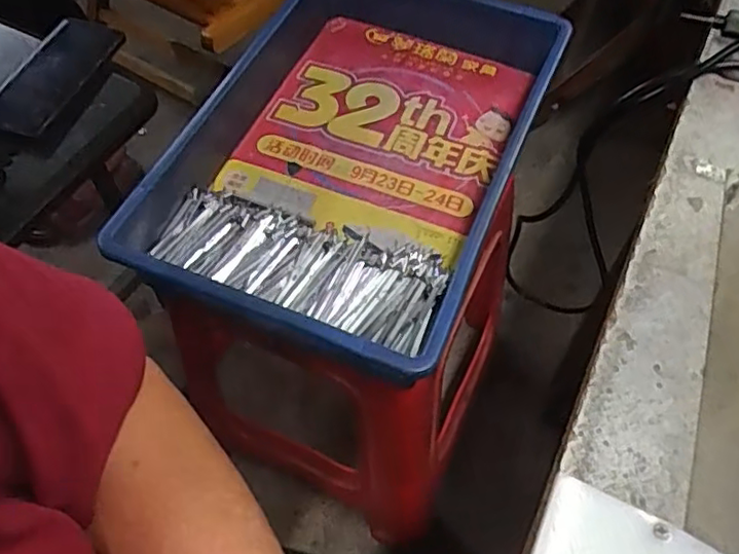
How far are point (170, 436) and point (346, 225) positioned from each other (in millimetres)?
328

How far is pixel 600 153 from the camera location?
3.411ft

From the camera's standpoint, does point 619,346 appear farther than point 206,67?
No

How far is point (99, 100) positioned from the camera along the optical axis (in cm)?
60.5

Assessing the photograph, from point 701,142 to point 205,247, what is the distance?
388 mm

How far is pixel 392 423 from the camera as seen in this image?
62.4 centimetres

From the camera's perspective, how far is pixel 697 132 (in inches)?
17.25

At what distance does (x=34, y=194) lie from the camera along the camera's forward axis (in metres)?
0.57

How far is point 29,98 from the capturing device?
0.60m

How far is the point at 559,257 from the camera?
113.8 cm

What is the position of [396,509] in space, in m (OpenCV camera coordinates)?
(0.033, 0.286, 0.818)

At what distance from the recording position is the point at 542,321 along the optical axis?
1100mm

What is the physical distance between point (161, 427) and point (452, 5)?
0.56m

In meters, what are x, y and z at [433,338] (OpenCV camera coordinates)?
(0.047, 0.045, 0.480)

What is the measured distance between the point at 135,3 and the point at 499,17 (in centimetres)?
59.5

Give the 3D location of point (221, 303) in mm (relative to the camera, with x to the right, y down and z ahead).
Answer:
(-115, 20, 508)

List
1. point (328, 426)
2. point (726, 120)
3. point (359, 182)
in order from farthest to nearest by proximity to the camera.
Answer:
point (328, 426) > point (359, 182) > point (726, 120)

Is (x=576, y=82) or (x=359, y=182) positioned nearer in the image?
(x=359, y=182)

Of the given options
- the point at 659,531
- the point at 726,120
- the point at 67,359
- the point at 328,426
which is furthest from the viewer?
the point at 328,426

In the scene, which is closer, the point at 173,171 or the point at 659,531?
the point at 659,531

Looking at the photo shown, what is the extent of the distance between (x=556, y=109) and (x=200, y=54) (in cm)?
63.7

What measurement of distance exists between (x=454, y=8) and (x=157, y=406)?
1.829 feet

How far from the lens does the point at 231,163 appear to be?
2.058ft
